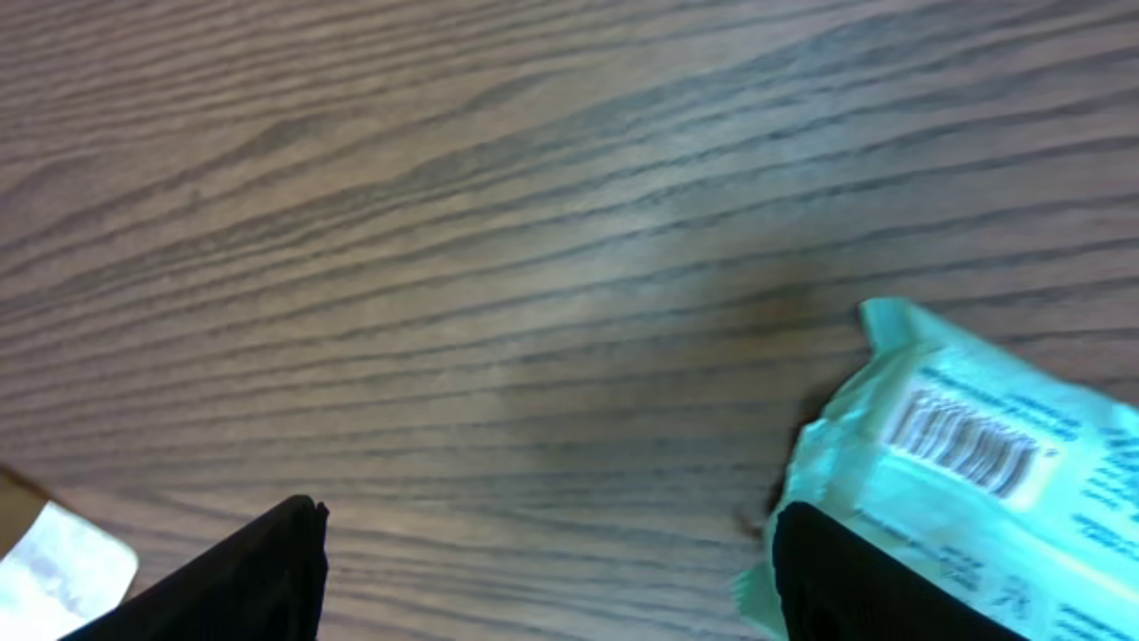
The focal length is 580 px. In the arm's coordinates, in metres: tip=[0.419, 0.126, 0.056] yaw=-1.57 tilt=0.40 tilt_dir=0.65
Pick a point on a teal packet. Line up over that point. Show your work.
Teal packet: at (967, 456)
Spot straight below the gripper: (622, 422)
Offset right in the picture ≈ 0.075 m
Offset up in the picture ≈ 0.004 m
Picture right, in the arm's axes = (cos(yaw), sin(yaw)) = (cos(-1.57), sin(-1.57)) = (0.001, -1.000)
Picture up, in the arm's axes = (-sin(yaw), cos(yaw)) = (1.000, 0.001)
Move = offset right * picture right + offset up * picture up = 0.075 * (0.001, -1.000) + 0.004 * (1.000, 0.001) = (0.004, -0.075) m
Target = tip + move = (0.419, 0.126) + (0.004, -0.075) = (0.423, 0.051) m
Length of the move = sqrt(0.004^2 + (-0.075)^2) = 0.075 m
Lined up to begin with (within 0.02 m)? 0.075 >= 0.02, so no
